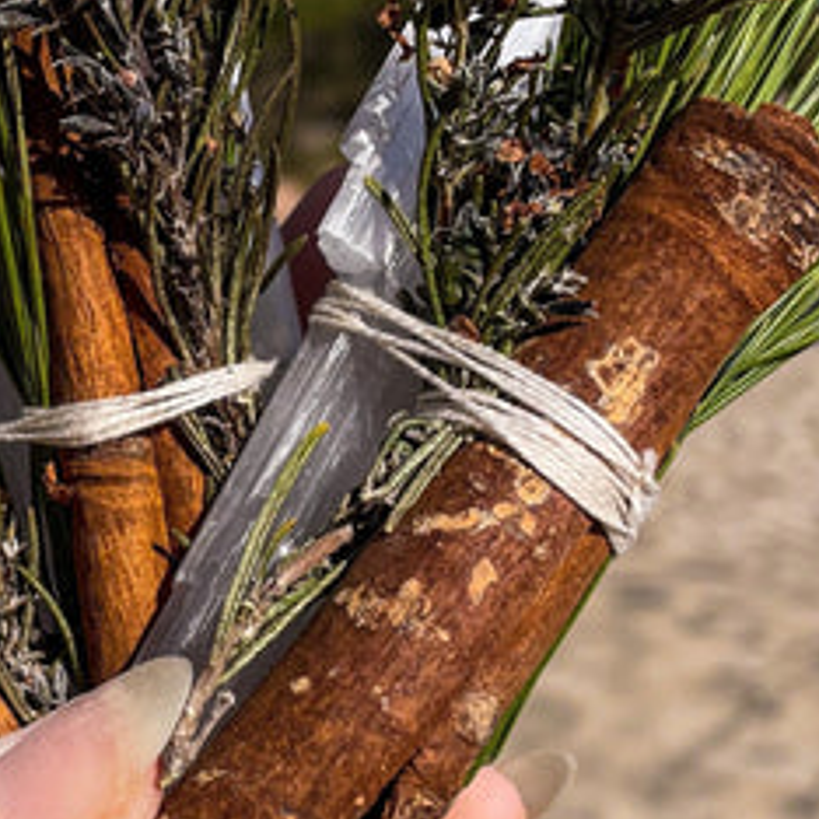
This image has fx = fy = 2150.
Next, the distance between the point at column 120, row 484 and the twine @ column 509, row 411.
3.7 centimeters
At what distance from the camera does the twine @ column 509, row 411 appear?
19.0 centimeters
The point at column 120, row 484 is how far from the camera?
20.2 centimeters
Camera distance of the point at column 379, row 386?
20.0 centimeters
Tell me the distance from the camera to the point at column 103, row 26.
19.1 centimeters
